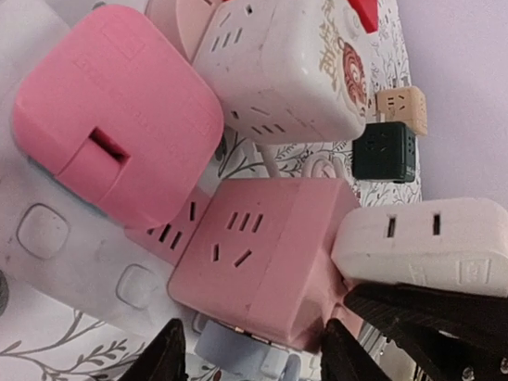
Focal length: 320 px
**Question:** If the pink cube socket were turned to face toward the plug, which way would it face in the image, left or right?
**Answer:** right

**Question:** Going by the picture, should the plug be shifted right or left to make it more off-centre?
**Answer:** right

